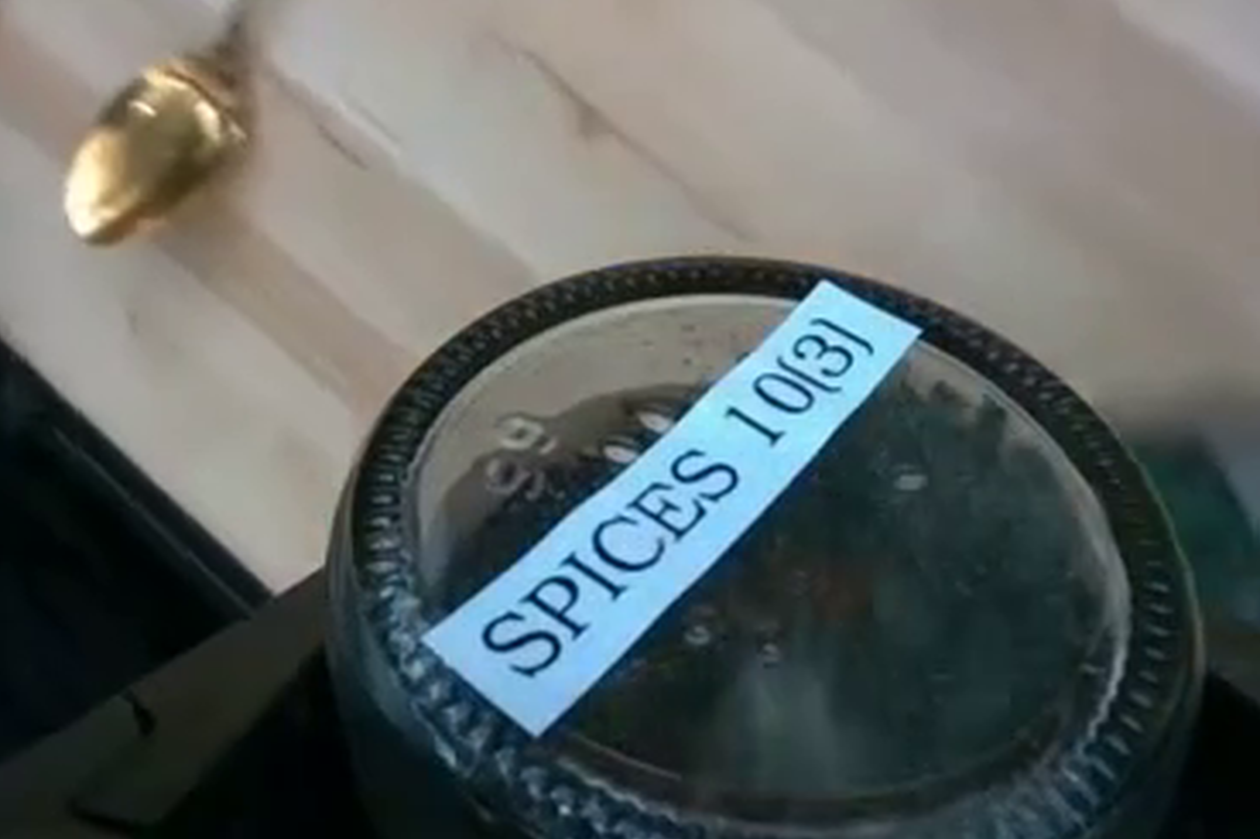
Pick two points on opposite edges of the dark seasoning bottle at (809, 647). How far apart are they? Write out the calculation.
Real span ≈ 5.6 cm
Opposite edges: (333, 647), (1196, 647)
Span in the image = 1196 − 333 = 863 px
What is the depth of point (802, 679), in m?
0.068
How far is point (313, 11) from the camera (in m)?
0.313
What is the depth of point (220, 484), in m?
0.361
